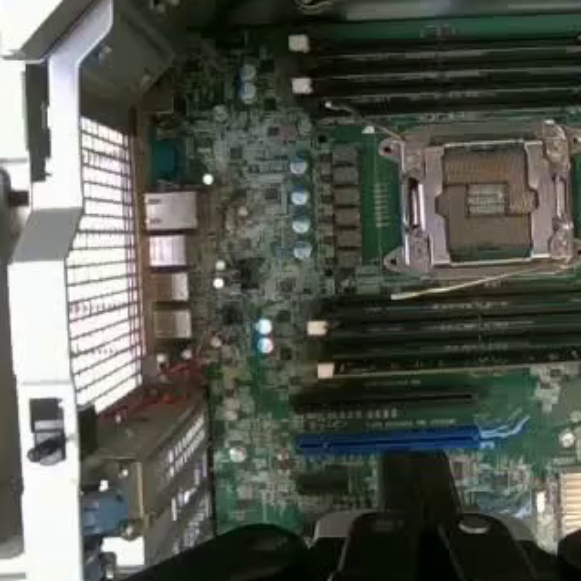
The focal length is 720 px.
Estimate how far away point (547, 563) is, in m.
0.10
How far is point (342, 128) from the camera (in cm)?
35.6
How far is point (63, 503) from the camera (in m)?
0.21
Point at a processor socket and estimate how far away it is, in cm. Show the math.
Location: (485, 187)
Opposite edges: (403, 201), (573, 193)
Size in the image = √((573 - 403)² + (201 - 193)²) = 170 px
True size ≈ 8.3 cm
Depth = focal length · true size / size in the image = 720 · 8.3 / 170 = 35.2 cm
